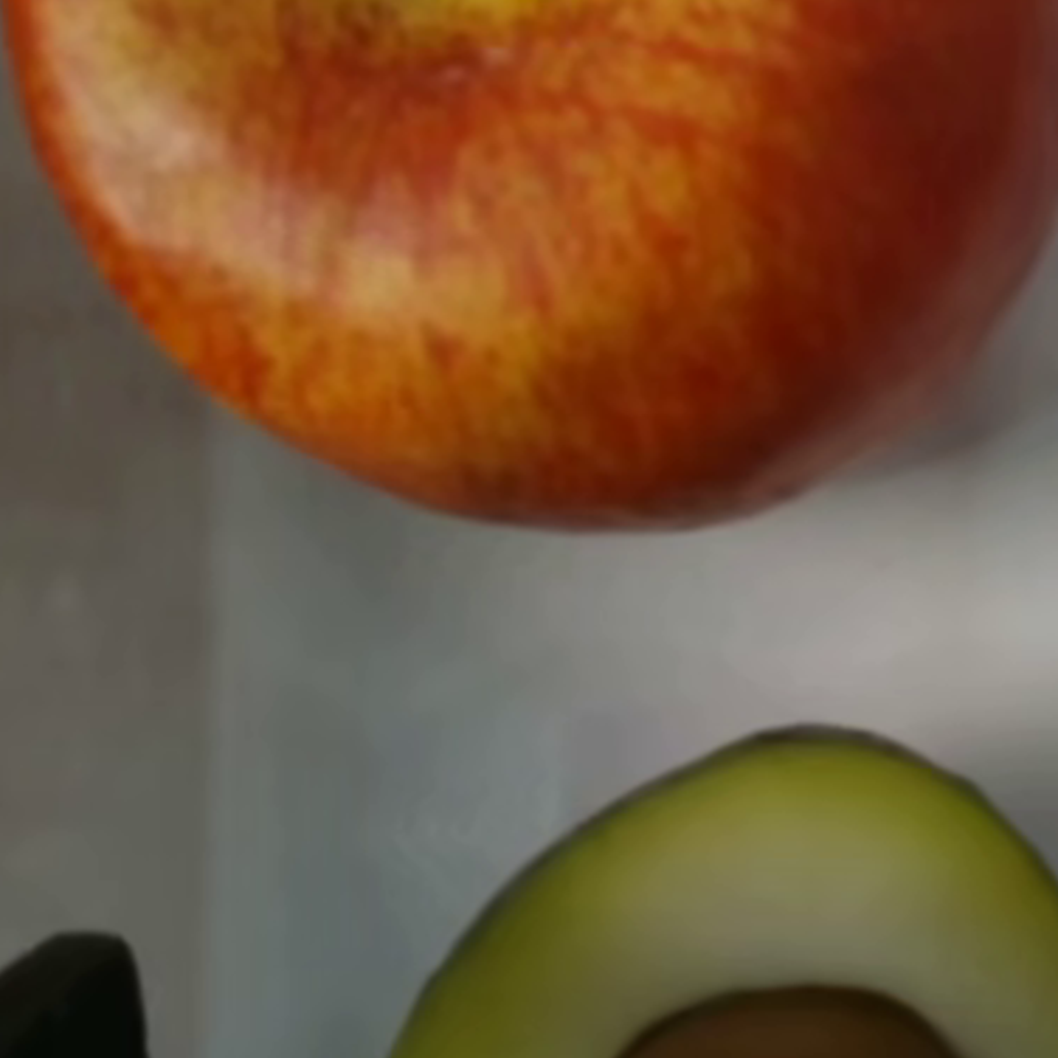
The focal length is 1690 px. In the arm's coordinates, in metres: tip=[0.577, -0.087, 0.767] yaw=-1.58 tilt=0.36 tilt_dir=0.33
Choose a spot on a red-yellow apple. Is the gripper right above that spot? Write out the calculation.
Red-yellow apple: at (541, 181)
Where the gripper would land: (823, 948)
Gap right in the picture ≈ -0.015 m
Gap up in the picture ≈ 0.055 m
Picture right, in the arm's axes = (cos(yaw), sin(yaw)) = (cos(-1.58), sin(-1.58)) = (-0.009, -1.000)
Picture up, in the arm's axes = (-sin(yaw), cos(yaw)) = (1.000, -0.009)
Move = gap right × picture right + gap up × picture up = -0.015 × (-0.009, -1.000) + 0.055 × (1.000, -0.009) = (0.055, 0.015) m
Target = tip + move = (0.577, -0.087) + (0.055, 0.015) = (0.632, -0.072) m
Length of the move = √(0.055² + 0.015²) = 0.057 m
Lined up (within 0.02 m)? 0.057 ≥ 0.02, so no
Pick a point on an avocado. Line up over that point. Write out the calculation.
Avocado: at (766, 997)
Where the gripper would land: (823, 948)
Gap right in the picture ≈ -0.005 m
Gap up in the picture ≈ -0.003 m
Picture right, in the arm's axes = (cos(yaw), sin(yaw)) = (cos(-1.58), sin(-1.58)) = (-0.009, -1.000)
Picture up, in the arm's axes = (-sin(yaw), cos(yaw)) = (1.000, -0.009)
Move = gap right × picture right + gap up × picture up = -0.005 × (-0.009, -1.000) + (-0.003) × (1.000, -0.009) = (-0.003, 0.005) m
Target = tip + move = (0.577, -0.087) + (-0.003, 0.005) = (0.574, -0.082) m
Length of the move = √((-0.003)² + 0.005²) = 0.006 m
Lined up to begin with (within 0.02 m)? 0.006 < 0.02, so yes
